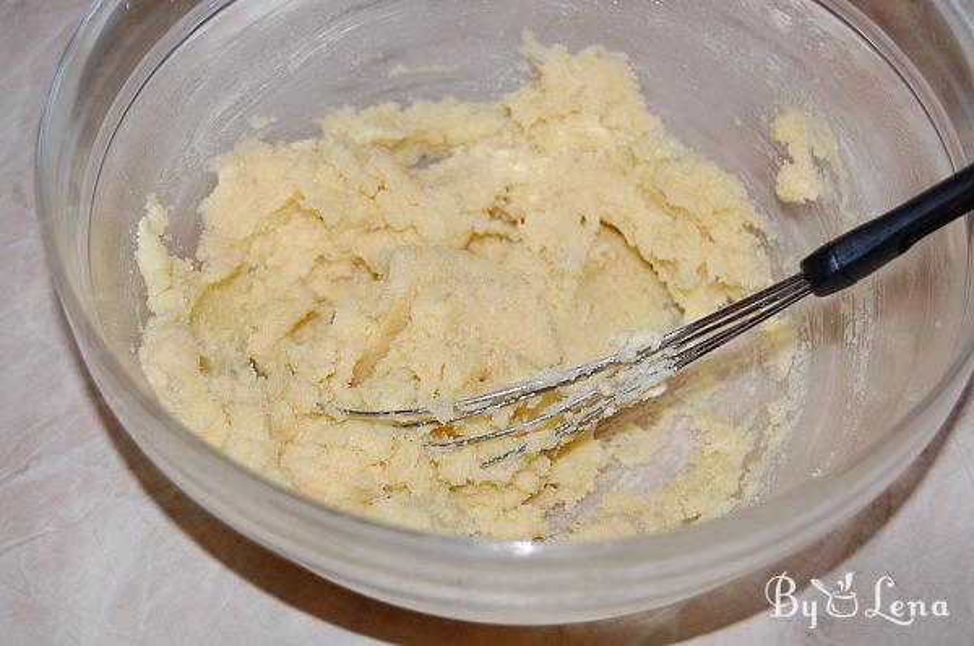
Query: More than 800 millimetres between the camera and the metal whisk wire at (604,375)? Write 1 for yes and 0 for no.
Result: 0
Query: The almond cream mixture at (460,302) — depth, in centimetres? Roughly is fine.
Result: Approx. 46 centimetres
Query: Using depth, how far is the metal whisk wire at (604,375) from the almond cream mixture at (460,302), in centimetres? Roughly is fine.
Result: Approx. 4 centimetres
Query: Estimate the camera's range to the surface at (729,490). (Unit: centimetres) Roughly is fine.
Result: Approx. 44 centimetres
